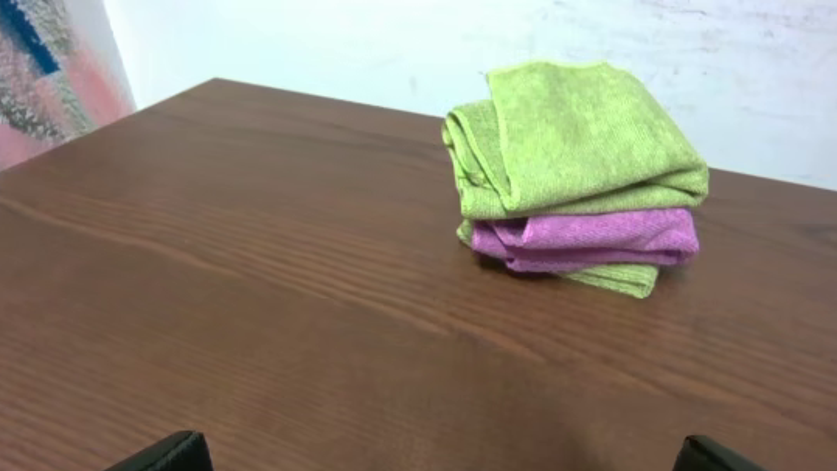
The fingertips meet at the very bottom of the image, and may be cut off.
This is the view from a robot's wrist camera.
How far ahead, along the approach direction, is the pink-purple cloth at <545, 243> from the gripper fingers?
approximately 9.1 inches
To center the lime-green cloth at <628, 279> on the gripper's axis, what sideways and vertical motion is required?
right by 5.4 inches, then down by 3.4 inches
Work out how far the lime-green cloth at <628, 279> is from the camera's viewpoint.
approximately 14.2 inches
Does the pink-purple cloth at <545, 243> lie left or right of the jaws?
right
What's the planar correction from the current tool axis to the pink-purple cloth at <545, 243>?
right by 2.7 inches, then down by 1.9 inches
